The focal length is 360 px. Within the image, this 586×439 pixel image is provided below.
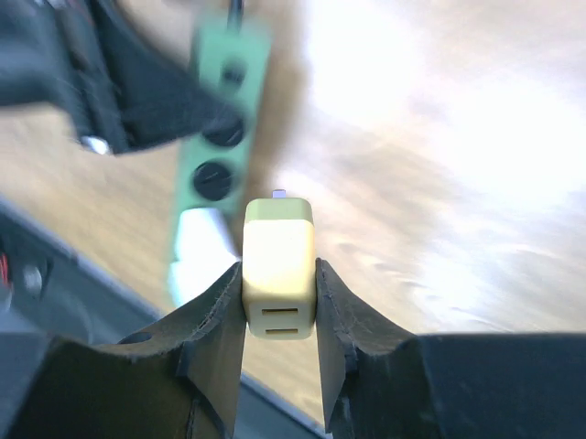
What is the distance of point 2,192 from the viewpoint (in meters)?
0.455

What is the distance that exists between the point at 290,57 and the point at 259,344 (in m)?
0.285

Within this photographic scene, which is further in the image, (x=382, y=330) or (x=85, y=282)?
(x=85, y=282)

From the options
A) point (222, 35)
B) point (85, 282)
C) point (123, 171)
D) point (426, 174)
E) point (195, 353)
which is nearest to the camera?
point (195, 353)

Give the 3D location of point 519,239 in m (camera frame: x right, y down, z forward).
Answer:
(0.178, 0.013, 0.283)

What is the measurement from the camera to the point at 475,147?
27.8 cm

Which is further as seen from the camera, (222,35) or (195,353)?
(222,35)

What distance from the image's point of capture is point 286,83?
1.024 ft

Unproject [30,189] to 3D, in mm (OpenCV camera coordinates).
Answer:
(-324, -40, 439)

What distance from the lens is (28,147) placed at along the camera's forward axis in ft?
1.391

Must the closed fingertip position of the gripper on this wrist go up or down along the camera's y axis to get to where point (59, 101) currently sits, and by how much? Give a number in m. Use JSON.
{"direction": "up", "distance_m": 0.089}

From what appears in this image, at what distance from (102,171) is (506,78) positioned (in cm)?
39.5

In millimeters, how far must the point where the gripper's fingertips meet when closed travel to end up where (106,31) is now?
166

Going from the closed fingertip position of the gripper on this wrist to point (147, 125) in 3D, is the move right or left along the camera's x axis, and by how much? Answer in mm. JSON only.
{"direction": "left", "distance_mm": 92}

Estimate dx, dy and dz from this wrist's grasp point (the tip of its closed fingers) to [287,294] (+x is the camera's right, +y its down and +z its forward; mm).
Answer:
(3, 6, -23)

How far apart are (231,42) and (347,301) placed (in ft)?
0.711

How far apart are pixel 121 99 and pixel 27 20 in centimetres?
5.5

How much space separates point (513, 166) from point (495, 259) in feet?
0.246

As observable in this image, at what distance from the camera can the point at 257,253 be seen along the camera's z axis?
0.435 feet

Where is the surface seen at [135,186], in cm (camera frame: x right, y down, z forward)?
(-17.2, -3.9, 38.8)

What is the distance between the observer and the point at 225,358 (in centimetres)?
9.2

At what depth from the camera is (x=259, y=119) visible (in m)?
0.327

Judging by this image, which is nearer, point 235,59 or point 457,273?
point 235,59

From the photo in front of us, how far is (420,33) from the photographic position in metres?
0.272

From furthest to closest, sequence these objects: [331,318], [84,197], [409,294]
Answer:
1. [84,197]
2. [409,294]
3. [331,318]

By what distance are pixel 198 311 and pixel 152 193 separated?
322 millimetres

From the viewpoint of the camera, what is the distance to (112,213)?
0.407m
